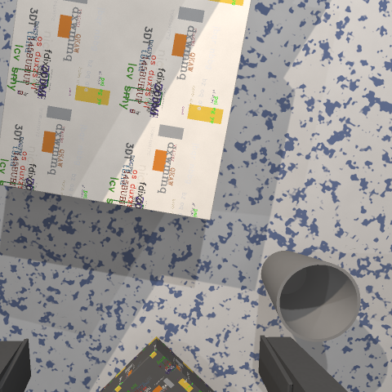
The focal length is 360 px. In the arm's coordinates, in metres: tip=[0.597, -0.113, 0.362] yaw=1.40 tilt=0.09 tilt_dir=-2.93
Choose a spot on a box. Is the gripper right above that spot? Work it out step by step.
Box: at (121, 100)
Where the gripper would land: (152, 203)
Error right in the image ~ -0.026 m
Error up in the image ~ 0.110 m
Image right, in the arm's axes = (cos(yaw), sin(yaw)) = (cos(1.40), sin(1.40)) = (0.170, 0.985)
Image up, in the arm's axes = (-sin(yaw), cos(yaw)) = (-0.985, 0.170)
Move = error right * image right + error up * image up = -0.026 * (0.170, 0.985) + 0.110 * (-0.985, 0.170) = (-0.113, -0.007) m
Goal = tip + move = (0.597, -0.113) + (-0.113, -0.007) = (0.484, -0.120) m
Distance to move = sqrt((-0.113)**2 + (-0.007)**2) = 0.113 m
Lined up (within 0.02 m)? 0.113 >= 0.02, so no
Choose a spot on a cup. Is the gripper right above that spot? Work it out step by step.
Cup: at (311, 295)
Where the gripper would land: (152, 203)
Error right in the image ~ 0.185 m
Error up in the image ~ -0.106 m
Image right, in the arm's axes = (cos(yaw), sin(yaw)) = (cos(1.40), sin(1.40)) = (0.170, 0.985)
Image up, in the arm's axes = (-sin(yaw), cos(yaw)) = (-0.985, 0.170)
Move = error right * image right + error up * image up = 0.185 * (0.170, 0.985) + (-0.106) * (-0.985, 0.170) = (0.136, 0.164) m
Goal = tip + move = (0.597, -0.113) + (0.136, 0.164) = (0.733, 0.051) m
Distance to move = sqrt(0.136**2 + 0.164**2) = 0.213 m
Lined up (within 0.02 m)? 0.213 >= 0.02, so no
